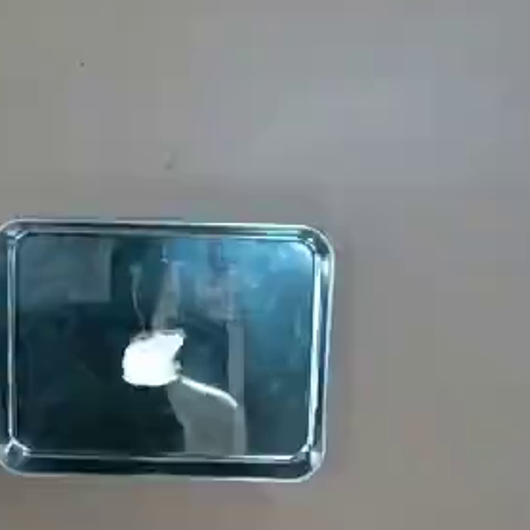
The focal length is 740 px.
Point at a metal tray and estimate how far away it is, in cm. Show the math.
Location: (161, 351)
Endpoints: (155, 473), (161, 221)
Size in the image = sqrt((161 - 155)**2 + (473 - 221)**2) = 252 px
Real size ~ 20.4 cm
Distance = focal length * real size / size in the image = 740 * 20.4 / 252 = 59.9 cm
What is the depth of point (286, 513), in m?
0.610
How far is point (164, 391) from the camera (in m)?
0.594
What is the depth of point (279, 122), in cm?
57.4
